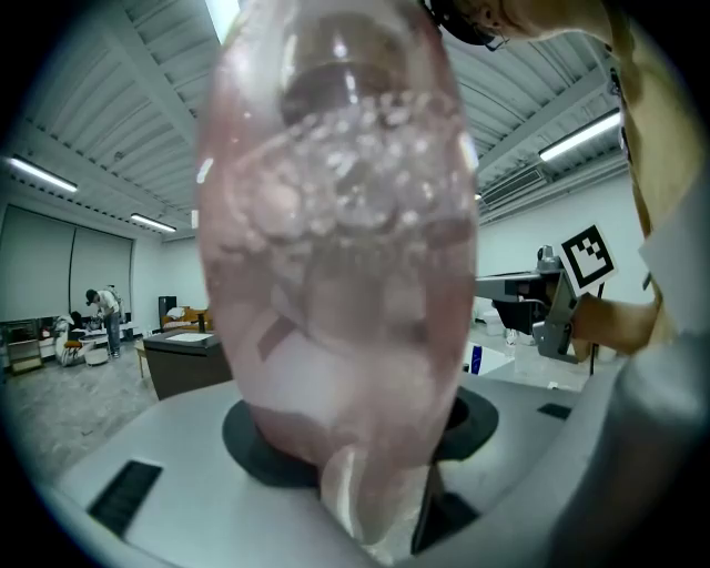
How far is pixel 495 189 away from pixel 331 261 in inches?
148.67

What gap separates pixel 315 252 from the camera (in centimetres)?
6.8

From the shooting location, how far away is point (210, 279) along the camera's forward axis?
0.072m

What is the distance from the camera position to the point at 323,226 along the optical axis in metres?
0.067

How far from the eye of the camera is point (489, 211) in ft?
9.747

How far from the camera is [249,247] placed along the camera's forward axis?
2.71 inches

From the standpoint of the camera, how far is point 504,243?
3078mm

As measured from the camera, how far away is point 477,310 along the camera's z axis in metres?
3.755

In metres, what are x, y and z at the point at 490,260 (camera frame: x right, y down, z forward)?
(3.195, -0.531, 3.439)

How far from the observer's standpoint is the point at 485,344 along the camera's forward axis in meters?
2.453

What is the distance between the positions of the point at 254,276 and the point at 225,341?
3.8cm

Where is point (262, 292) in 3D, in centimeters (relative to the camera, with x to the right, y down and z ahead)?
(-4.3, 0.5, 6.9)

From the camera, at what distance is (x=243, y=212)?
0.222 ft

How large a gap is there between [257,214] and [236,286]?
0.035 m

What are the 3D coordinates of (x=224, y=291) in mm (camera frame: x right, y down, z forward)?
(-67, 5, 71)
